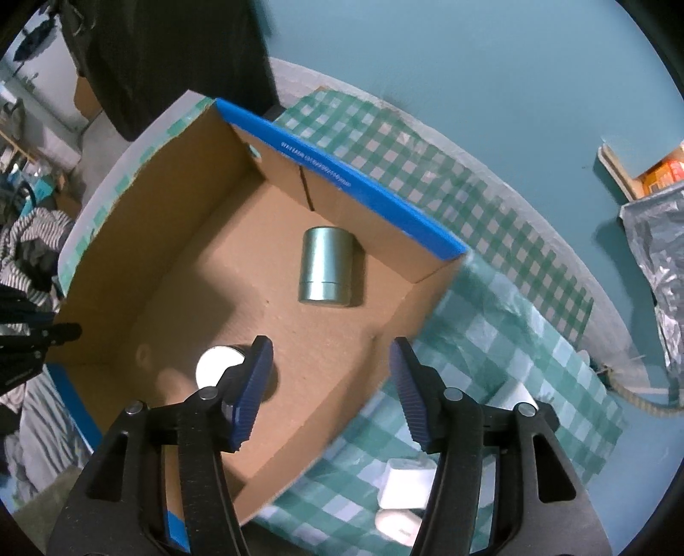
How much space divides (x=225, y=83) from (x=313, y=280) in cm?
89.4

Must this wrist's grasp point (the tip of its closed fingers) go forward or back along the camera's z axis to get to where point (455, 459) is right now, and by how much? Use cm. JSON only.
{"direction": "back", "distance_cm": 8.1}

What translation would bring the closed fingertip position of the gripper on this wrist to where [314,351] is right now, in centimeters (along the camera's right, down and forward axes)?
(-1.7, 3.3, 10.7)

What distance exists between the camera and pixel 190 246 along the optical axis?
26.1cm

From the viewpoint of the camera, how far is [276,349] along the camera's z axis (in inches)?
9.36

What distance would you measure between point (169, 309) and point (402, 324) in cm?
23.7

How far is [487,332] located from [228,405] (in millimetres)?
254

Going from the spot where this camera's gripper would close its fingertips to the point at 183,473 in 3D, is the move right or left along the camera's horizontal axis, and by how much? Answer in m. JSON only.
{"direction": "left", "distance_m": 0.036}

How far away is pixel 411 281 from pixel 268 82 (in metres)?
1.031

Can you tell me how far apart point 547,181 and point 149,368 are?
33.04 inches

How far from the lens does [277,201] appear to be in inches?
10.57

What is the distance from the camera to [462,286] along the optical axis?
0.800ft

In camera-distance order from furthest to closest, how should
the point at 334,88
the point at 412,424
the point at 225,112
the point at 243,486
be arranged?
the point at 334,88 > the point at 243,486 > the point at 225,112 > the point at 412,424

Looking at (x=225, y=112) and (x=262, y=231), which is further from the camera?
(x=262, y=231)

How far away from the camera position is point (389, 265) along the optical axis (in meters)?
0.243

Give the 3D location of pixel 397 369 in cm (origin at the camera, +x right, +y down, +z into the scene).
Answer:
(2.7, 3.8, 10.3)

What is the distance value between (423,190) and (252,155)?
1.699ft

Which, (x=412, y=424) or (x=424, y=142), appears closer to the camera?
(x=412, y=424)

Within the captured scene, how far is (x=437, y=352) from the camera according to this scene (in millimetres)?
233

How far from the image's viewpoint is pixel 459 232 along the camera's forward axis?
0.594 m

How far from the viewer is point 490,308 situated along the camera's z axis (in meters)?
0.238

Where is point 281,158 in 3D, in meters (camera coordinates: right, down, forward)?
(-0.039, -0.094, 0.192)

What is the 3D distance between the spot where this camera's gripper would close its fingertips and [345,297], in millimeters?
89

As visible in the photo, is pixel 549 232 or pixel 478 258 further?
pixel 549 232

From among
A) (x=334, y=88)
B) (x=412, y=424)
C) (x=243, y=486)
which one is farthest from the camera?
(x=334, y=88)

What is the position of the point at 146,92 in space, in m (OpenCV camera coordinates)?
(-0.525, -0.524, 0.468)

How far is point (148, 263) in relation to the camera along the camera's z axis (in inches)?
8.79
